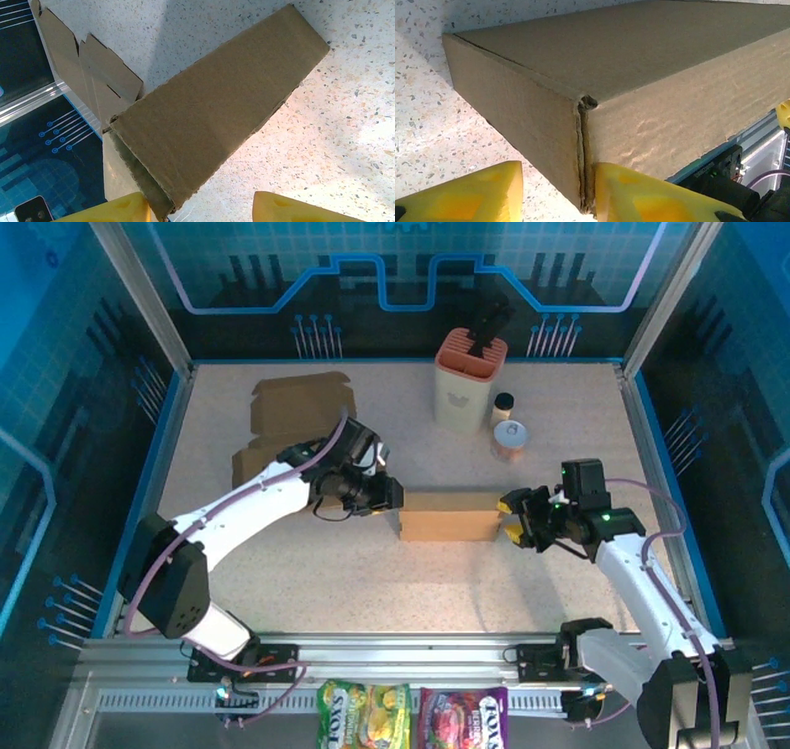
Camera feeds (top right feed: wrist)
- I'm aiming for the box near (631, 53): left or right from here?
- Right, that's it.
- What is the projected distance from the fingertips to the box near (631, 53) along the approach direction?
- 4.8cm forward.
